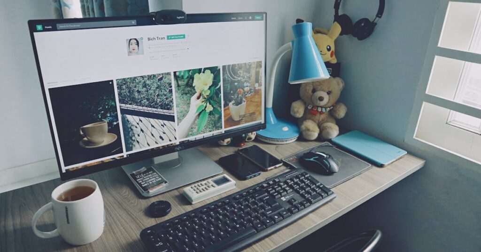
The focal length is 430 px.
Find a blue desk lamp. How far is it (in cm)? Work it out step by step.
Position in the image: (298, 75)
Edge pixels: (273, 142), (311, 23)
Apparent size = √((311 − 273)² + (142 − 23)²) = 125 px
Actual size ≈ 29.8 cm
Distance = focal length × actual size ÷ apparent size = 430 × 29.8 ÷ 125 = 102.5 cm
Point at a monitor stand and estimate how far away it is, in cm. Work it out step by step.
Position in the image: (176, 169)
Edge pixels: (127, 174), (221, 167)
Apparent size = √((221 − 127)² + (174 − 167)²) = 94 px
Actual size ≈ 22.9 cm
Distance = focal length × actual size ÷ apparent size = 430 × 22.9 ÷ 94 = 104.8 cm
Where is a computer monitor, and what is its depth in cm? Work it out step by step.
Position in the image: (149, 90)
Edge pixels: (43, 97), (263, 80)
Apparent size = √((263 − 43)² + (97 − 80)²) = 221 px
Actual size ≈ 47.7 cm
Distance = focal length × actual size ÷ apparent size = 430 × 47.7 ÷ 221 = 92.8 cm
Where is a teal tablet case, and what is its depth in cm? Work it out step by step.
Position in the image: (369, 148)
Edge pixels: (333, 138), (405, 154)
Apparent size = √((405 − 333)² + (154 − 138)²) = 74 px
Actual size ≈ 20.3 cm
Distance = focal length × actual size ÷ apparent size = 430 × 20.3 ÷ 74 = 118.0 cm
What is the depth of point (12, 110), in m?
1.151
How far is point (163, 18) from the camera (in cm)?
90.2
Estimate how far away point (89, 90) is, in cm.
86.4
